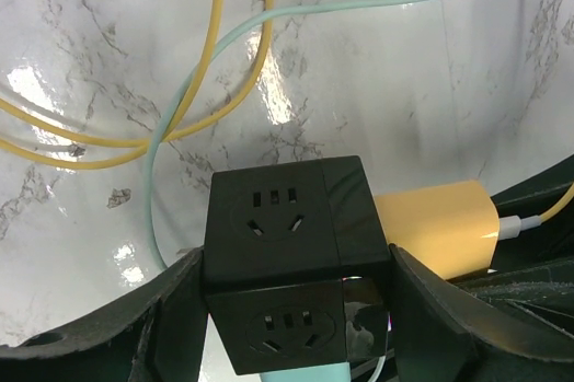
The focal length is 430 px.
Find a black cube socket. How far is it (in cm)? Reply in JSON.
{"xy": [294, 230], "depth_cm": 13.9}
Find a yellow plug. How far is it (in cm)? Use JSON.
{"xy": [445, 224], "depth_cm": 15.0}
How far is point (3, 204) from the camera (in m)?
0.164
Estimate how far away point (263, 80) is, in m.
0.183
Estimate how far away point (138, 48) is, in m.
0.162
